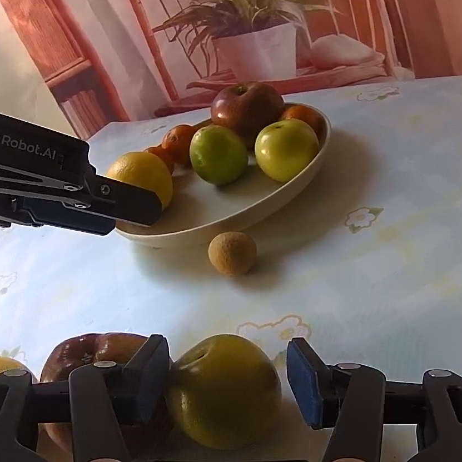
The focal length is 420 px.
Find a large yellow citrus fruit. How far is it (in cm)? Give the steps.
Position in the image: (140, 168)
Endpoints: (118, 158), (173, 189)
Apparent span = √((173 − 118)² + (189 − 158)²) = 63 px
Actual span ≈ 5.2 cm
Depth = focal length × actual span ÷ apparent span = 420 × 5.2 ÷ 63 = 34.7 cm
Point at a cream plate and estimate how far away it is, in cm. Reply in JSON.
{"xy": [202, 211], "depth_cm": 32.0}
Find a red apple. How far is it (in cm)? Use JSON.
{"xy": [242, 108], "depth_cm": 33.1}
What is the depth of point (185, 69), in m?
0.658
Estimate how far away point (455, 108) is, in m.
0.307
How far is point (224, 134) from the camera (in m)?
0.312
